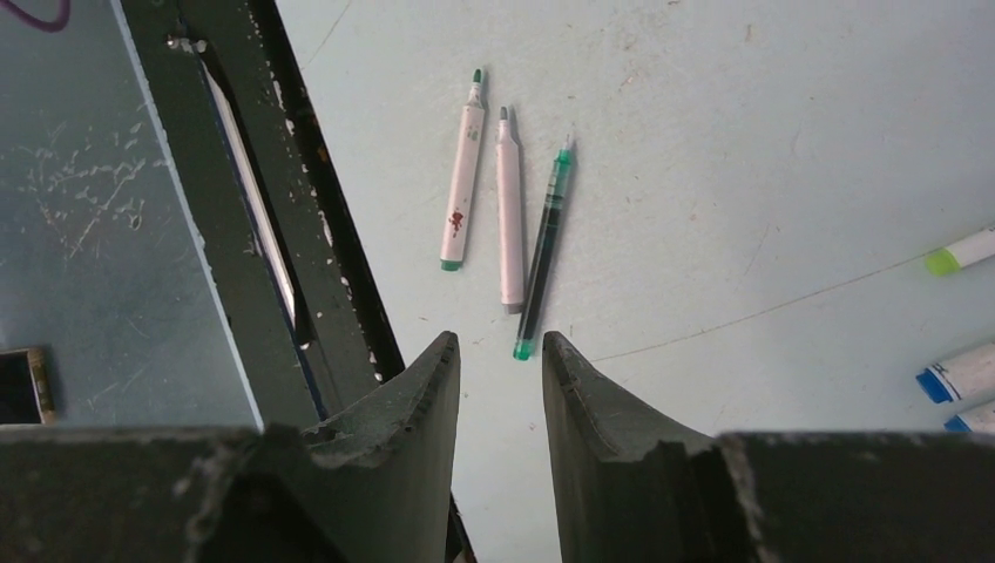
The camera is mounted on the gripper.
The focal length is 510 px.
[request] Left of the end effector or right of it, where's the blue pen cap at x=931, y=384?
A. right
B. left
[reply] A
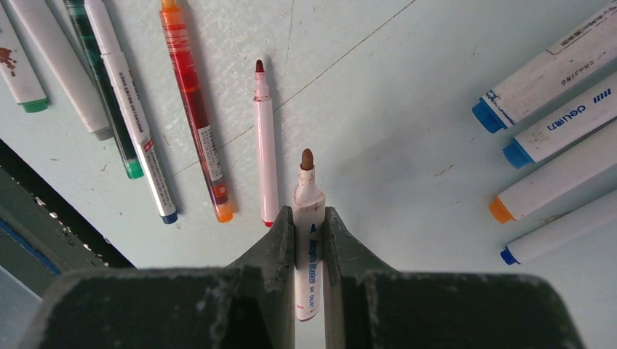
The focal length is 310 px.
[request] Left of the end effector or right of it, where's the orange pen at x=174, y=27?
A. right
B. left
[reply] B
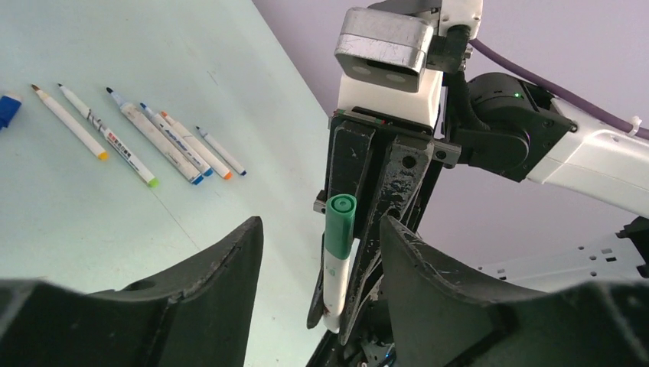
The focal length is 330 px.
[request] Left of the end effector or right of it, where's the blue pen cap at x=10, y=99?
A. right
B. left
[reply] B
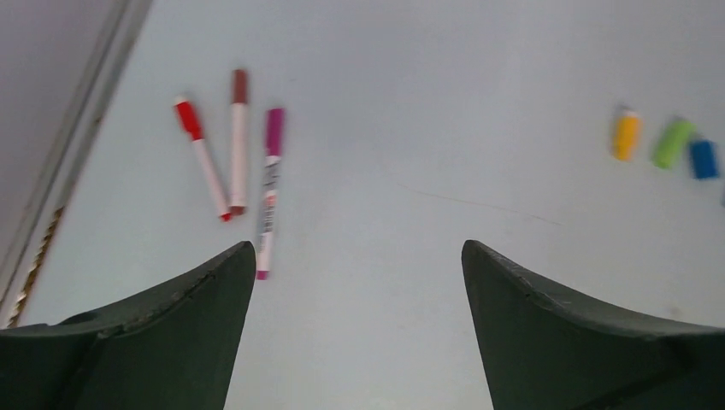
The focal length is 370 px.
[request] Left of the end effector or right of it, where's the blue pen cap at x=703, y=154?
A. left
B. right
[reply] B
